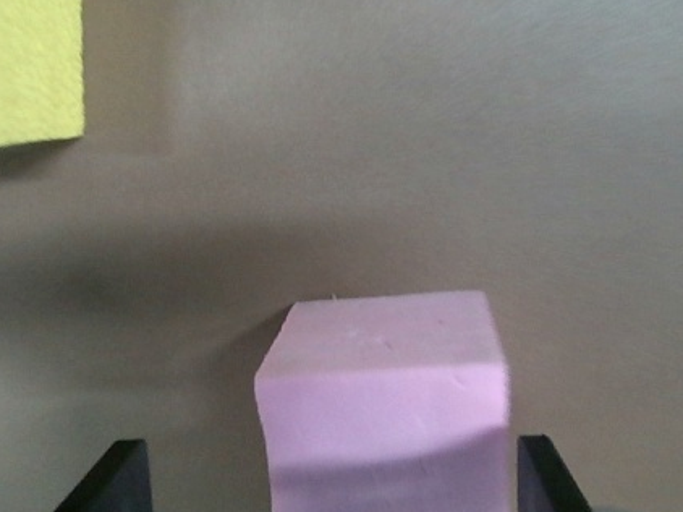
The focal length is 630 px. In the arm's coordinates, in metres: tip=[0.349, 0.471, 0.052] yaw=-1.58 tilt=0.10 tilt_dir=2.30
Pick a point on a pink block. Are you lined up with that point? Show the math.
Pink block: pixel (384, 391)
Where the gripper would land: (335, 444)
Gap right in the image ≈ 0.013 m
Gap up in the image ≈ 0.017 m
Image right, in the arm's axes = (cos(yaw), sin(yaw)) = (cos(-1.58), sin(-1.58)) = (-0.009, -1.000)
Image up, in the arm's axes = (-sin(yaw), cos(yaw)) = (1.000, -0.009)
Move = gap right · image right + gap up · image up = 0.013 · (-0.009, -1.000) + 0.017 · (1.000, -0.009) = (0.017, -0.013) m
New position = tip + move = (0.349, 0.471) + (0.017, -0.013) = (0.366, 0.458) m
Length of the move = √(0.017² + (-0.013)²) = 0.021 m
Lined up (within 0.02 m)? 0.021 ≥ 0.02, so no
